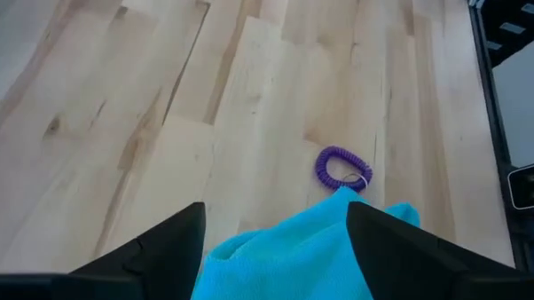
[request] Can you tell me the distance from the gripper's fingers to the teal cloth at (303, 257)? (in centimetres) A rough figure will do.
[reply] ~10 centimetres.
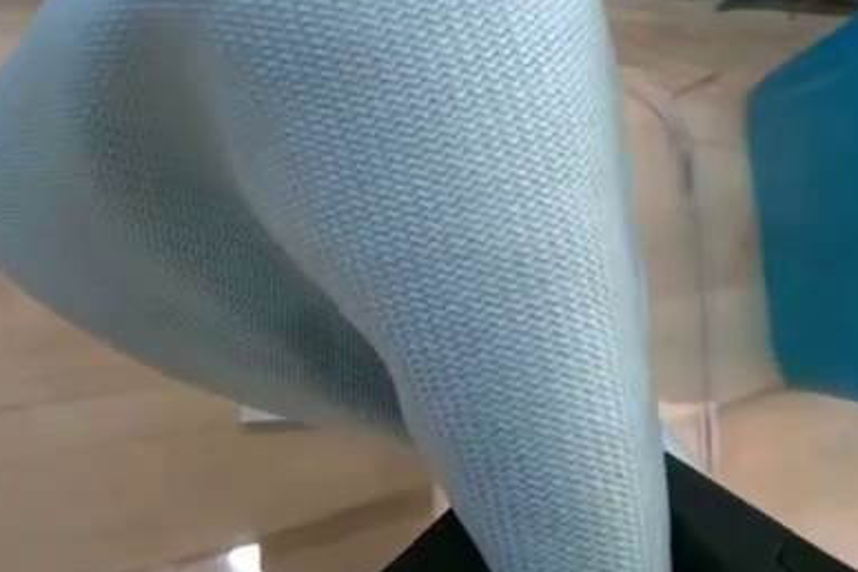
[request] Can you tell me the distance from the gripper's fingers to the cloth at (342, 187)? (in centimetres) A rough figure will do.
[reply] ~6 centimetres.
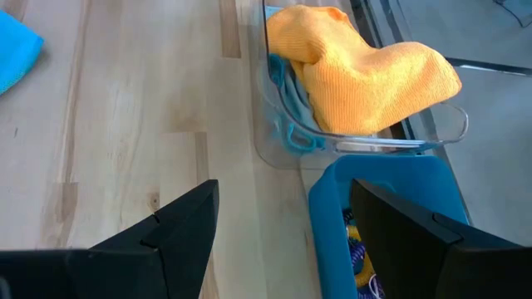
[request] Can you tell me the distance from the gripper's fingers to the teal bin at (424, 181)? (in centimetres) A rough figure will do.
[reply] ~22 centimetres.
